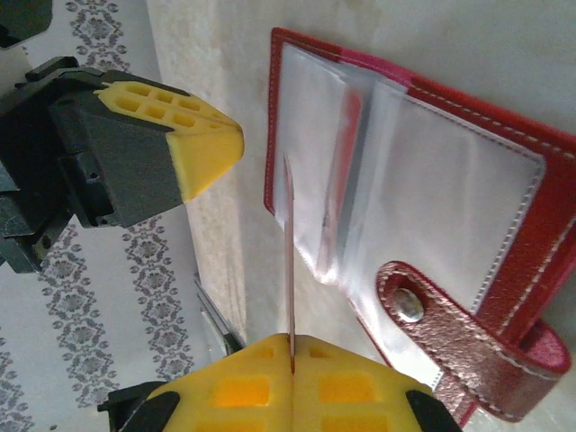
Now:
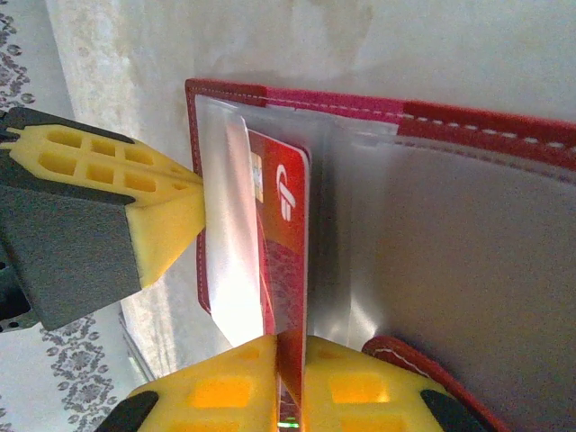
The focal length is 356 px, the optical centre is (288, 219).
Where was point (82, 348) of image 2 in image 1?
[164, 301]
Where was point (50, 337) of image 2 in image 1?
[141, 289]
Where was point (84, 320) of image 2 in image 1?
[166, 277]
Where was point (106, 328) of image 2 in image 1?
[184, 285]
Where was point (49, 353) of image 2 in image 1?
[139, 301]
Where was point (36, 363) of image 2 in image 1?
[130, 308]
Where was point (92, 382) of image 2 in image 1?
[171, 330]
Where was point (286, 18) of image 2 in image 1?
[334, 16]
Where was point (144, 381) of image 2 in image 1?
[214, 330]
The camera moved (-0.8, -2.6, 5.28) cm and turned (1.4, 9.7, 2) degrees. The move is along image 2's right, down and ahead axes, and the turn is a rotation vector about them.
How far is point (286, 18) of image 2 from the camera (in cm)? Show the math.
Same point in image 1: (334, 16)
Lens distortion: small
Without the rotation = (334, 16) rotated by (-1.4, -9.7, -2) degrees = (266, 28)
Shift in x = 266 − 286 = -20 px
Pixels from centre = 266 − 288 = -22 px
Depth = (focal length × move right − pixels from centre × move ahead) / shift = (356 × (-0.8) − (-22) × 5.28) / (-20) = (-284.8 − (-116.16)) / (-20) = -168.64 / (-20) = 8.4 cm
